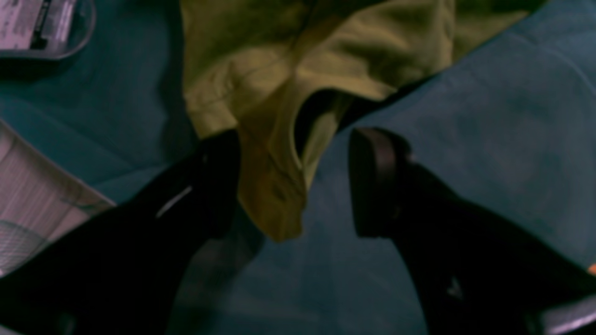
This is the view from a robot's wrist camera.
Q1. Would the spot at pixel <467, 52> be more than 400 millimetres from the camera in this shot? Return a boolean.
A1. false

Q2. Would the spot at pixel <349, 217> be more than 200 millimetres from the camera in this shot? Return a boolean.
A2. false

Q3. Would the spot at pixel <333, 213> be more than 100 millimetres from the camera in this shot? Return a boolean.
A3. true

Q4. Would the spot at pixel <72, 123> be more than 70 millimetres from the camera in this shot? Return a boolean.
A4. true

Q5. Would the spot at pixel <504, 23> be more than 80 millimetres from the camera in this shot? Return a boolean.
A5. true

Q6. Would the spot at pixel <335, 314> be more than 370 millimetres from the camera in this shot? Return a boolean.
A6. false

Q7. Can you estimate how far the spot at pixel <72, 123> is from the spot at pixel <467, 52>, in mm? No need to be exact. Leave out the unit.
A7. 264

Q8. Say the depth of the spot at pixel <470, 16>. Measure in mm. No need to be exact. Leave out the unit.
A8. 166

